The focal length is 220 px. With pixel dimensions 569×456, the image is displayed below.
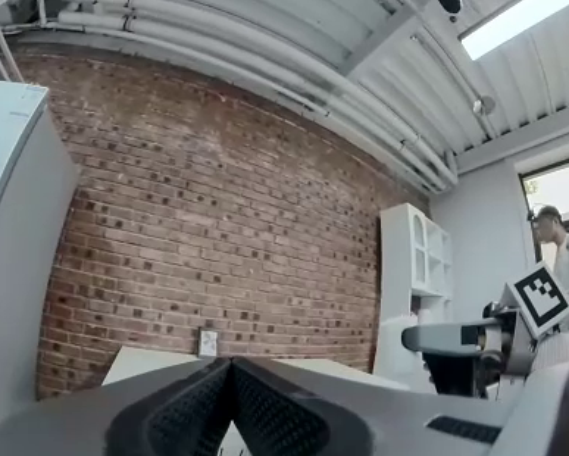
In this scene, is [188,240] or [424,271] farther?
[424,271]

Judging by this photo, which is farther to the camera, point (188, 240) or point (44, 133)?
point (188, 240)

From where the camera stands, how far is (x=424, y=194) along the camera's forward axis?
277.3 cm

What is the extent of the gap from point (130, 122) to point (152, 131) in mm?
141

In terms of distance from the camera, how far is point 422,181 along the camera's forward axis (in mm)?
2469

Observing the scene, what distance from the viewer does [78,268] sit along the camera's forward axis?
28.20 inches

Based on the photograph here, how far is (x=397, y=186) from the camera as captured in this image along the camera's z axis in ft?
7.80

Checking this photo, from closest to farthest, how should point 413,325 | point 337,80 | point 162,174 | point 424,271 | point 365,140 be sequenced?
1. point 413,325
2. point 162,174
3. point 337,80
4. point 424,271
5. point 365,140

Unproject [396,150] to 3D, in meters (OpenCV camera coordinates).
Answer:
(1.100, -0.749, 2.128)

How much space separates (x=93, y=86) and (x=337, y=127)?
6.056 feet

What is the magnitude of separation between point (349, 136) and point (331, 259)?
1.15 m

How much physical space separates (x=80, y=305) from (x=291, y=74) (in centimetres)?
184.7

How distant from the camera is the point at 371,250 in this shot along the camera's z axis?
1.85 m

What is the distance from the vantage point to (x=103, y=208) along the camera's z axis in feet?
2.76

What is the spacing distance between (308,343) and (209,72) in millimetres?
1962

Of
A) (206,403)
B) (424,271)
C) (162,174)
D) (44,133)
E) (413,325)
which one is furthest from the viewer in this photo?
(424,271)

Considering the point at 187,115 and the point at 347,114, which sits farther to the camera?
the point at 347,114

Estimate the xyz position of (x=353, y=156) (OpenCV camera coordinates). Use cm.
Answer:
(63.4, -64.2, 202.8)

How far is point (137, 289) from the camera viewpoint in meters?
0.85

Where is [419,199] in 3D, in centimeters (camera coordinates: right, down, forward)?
(165.3, -36.4, 265.5)

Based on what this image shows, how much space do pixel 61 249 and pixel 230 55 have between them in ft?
4.87

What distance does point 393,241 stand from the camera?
1755 millimetres

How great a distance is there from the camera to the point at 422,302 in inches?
80.51
